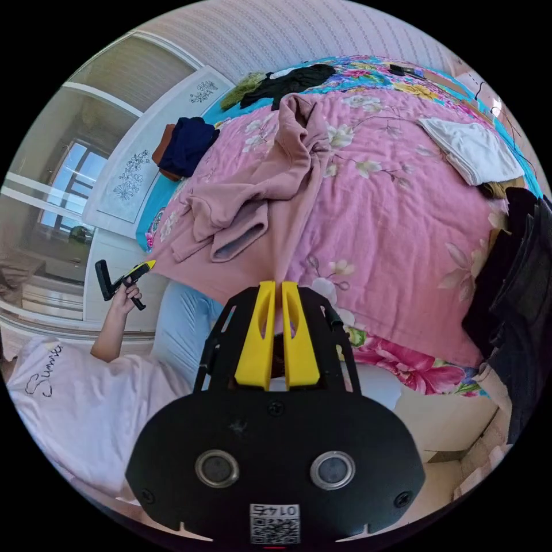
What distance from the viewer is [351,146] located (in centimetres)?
25.2

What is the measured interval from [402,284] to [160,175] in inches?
55.51

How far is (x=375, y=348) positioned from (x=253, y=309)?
0.224 metres

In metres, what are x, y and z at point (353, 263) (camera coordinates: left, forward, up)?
(-0.115, 0.224, 0.028)

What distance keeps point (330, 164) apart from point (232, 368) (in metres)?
0.368

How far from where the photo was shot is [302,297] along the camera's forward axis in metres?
0.099

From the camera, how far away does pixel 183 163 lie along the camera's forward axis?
526 millimetres

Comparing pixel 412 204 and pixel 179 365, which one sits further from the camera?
pixel 179 365

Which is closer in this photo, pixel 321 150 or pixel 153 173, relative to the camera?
pixel 321 150

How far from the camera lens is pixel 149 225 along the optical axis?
0.725 m

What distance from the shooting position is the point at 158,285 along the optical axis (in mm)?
1271

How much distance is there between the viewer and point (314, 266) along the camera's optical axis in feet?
0.828

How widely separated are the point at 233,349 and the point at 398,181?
0.335 meters

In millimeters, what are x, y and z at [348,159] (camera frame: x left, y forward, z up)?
(-142, 247, 243)

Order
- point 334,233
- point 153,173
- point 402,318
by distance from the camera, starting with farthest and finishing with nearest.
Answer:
point 153,173 > point 334,233 > point 402,318

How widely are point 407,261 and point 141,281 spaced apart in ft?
5.448

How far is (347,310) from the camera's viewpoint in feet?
0.738

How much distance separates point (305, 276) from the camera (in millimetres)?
258

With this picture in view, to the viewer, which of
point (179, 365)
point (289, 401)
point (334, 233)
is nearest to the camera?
point (289, 401)

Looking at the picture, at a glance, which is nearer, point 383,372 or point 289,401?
point 289,401

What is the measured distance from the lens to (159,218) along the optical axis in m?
0.669

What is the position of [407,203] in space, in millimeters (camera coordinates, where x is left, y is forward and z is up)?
(-210, 188, 125)

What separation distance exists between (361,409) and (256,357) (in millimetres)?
47
